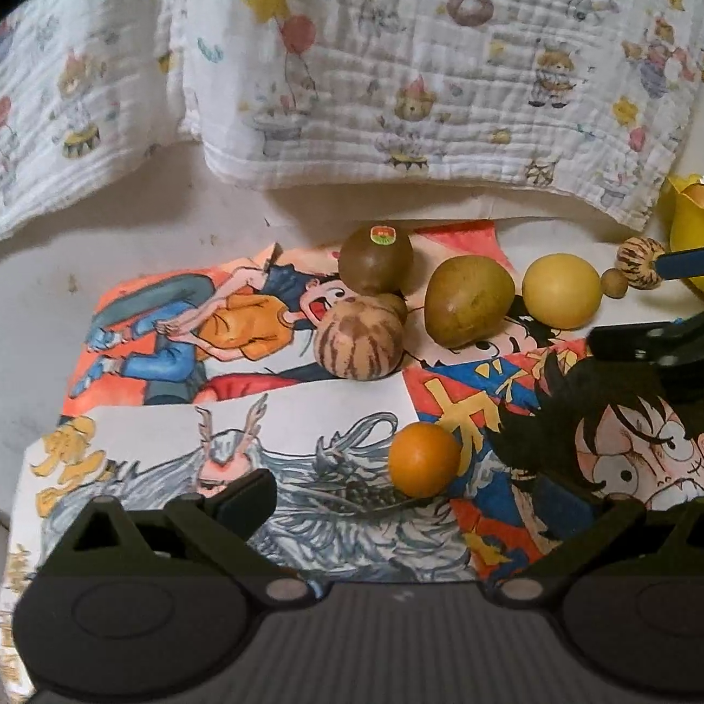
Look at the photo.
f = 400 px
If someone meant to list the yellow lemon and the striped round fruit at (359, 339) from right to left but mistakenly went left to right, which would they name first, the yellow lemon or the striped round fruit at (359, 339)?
The striped round fruit
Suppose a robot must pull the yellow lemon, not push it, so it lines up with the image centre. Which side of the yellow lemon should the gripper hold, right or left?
Left
